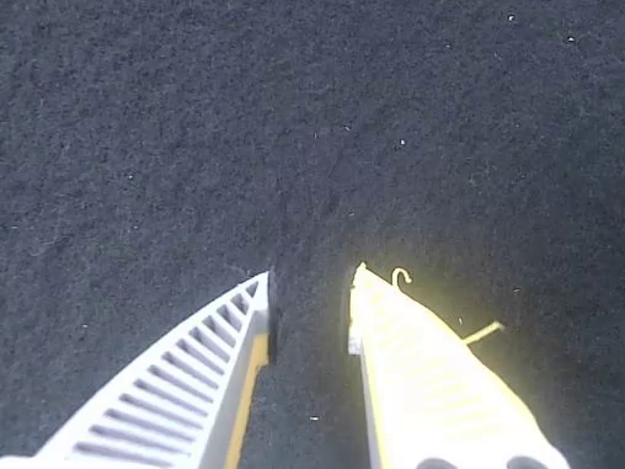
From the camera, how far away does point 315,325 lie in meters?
0.166

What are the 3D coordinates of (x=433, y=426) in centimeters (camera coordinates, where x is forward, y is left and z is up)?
(8.7, -1.9, -2.9)

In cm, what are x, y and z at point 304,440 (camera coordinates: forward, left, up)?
(15.6, 0.2, -5.6)

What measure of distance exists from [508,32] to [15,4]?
0.185m

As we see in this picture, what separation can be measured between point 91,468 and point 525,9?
0.207m

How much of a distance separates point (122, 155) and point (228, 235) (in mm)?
46

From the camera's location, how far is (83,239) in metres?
0.177

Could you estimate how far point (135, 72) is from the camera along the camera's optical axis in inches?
7.86

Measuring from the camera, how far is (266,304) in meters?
0.124

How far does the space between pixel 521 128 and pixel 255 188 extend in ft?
0.304

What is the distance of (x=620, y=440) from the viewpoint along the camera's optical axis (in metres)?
0.154

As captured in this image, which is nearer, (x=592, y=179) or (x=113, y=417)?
(x=113, y=417)

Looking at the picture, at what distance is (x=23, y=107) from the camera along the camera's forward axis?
7.67 inches

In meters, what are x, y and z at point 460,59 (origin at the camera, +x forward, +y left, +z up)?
(0.199, -0.054, 0.063)

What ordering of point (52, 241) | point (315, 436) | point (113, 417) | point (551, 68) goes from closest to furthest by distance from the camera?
point (113, 417), point (315, 436), point (52, 241), point (551, 68)

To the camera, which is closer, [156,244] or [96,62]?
[156,244]

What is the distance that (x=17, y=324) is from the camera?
0.168 meters

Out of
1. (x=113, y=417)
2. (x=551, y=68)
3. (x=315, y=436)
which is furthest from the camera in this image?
(x=551, y=68)

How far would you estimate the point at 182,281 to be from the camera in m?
0.172

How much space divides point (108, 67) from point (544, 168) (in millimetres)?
155

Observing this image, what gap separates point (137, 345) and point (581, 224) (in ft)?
0.461

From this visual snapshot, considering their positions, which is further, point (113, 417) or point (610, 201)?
point (610, 201)

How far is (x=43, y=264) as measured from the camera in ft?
0.573
